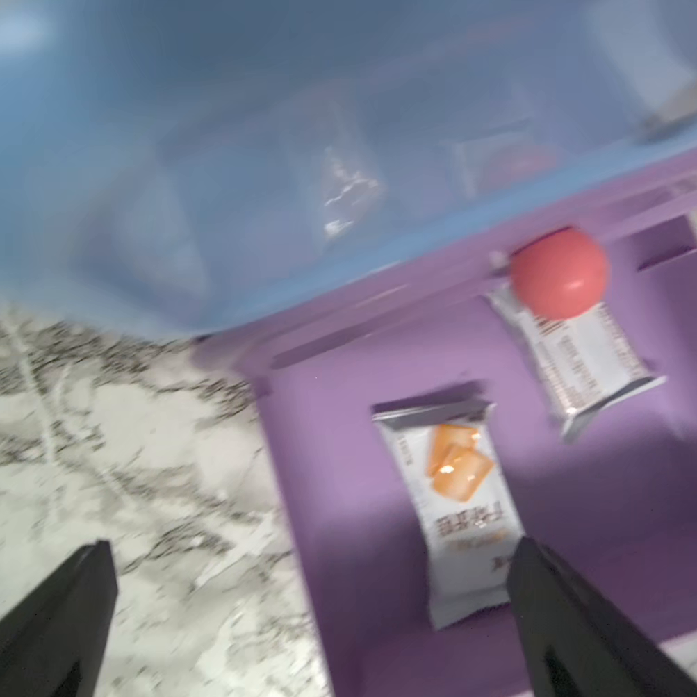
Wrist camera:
how far do I still have to push forward to be even with the packet at (435, 438)

100 millimetres

how far do I still have to push forward to be even with the pulled-out purple plastic bottom drawer at (675, 507)

90 millimetres

The packet at (435, 438) sideways from the fingers: how far?

60 millimetres right

Can you confirm the pulled-out purple plastic bottom drawer at (675, 507) lies to the right of the end effector?

yes

